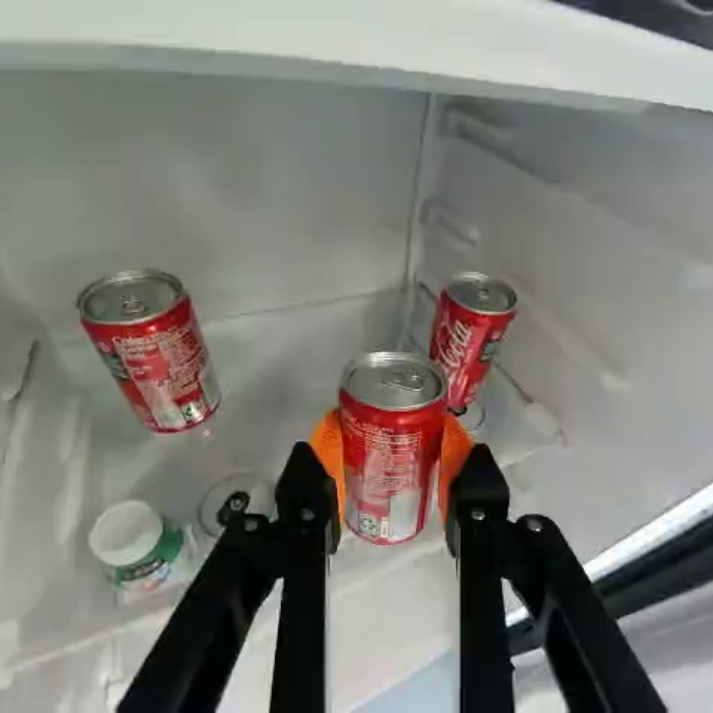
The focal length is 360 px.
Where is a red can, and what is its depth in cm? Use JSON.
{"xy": [476, 311], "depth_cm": 25.1}
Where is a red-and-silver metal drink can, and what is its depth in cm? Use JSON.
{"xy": [138, 320], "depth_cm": 19.2}
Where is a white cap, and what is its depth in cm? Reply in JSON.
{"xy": [125, 534], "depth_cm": 23.8}
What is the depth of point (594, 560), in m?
0.314
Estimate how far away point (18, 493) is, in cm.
23.0
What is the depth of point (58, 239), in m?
0.290
